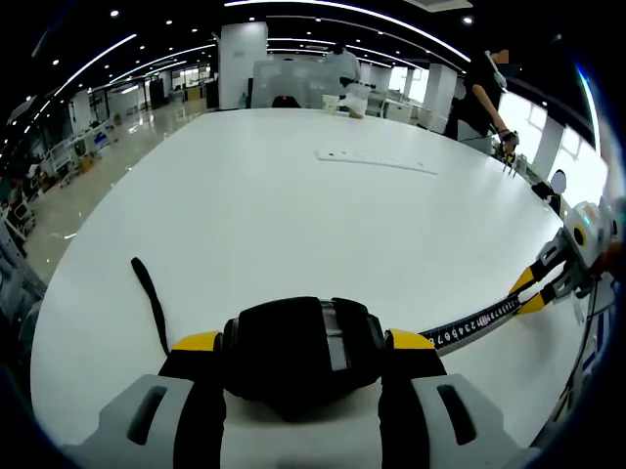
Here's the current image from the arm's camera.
The depth of point [232, 87] is 357.1 cm.
Out of point [425, 236] and the black tape measure case at [304, 346], the one further from the camera is point [425, 236].
The scene depth at point [350, 211] is 27.8 cm.
Point [222, 256] is at a depth of 20.7 cm.
